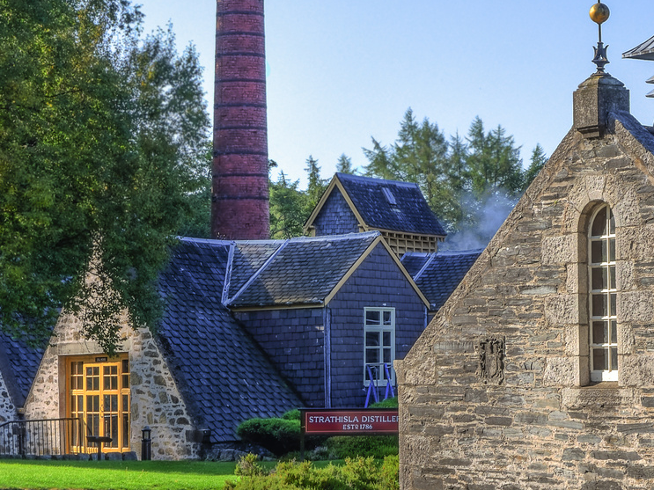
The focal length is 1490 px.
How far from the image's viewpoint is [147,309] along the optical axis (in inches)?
1274

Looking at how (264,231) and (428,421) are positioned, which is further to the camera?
(264,231)

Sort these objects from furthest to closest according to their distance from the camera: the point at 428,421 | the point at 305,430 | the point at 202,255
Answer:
the point at 202,255
the point at 305,430
the point at 428,421

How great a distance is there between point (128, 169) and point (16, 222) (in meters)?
4.08

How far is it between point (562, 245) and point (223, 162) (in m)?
30.1

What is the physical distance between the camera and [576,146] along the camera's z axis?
16.0 metres

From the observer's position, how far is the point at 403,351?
3617 centimetres

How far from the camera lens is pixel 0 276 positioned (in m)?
29.6

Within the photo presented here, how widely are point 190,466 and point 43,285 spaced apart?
4932 mm

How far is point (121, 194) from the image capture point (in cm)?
3336

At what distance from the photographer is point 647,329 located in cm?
1494

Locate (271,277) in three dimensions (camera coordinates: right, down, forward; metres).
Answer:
(-1.35, 0.79, 36.78)

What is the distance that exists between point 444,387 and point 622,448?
9.89ft

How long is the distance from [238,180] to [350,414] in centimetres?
2135

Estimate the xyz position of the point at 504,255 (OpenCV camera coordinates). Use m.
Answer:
(2.03, 0.12, 16.92)

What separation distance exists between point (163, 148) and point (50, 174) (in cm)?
849

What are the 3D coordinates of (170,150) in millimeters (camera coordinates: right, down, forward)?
(-4143, -2508, 39859)

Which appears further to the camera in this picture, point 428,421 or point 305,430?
point 305,430

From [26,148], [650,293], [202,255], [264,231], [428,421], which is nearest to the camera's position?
[650,293]

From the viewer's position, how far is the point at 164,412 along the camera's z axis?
107 ft

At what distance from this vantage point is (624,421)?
15.2 metres

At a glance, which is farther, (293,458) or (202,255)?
(202,255)

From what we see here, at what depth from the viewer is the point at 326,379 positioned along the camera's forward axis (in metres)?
34.5
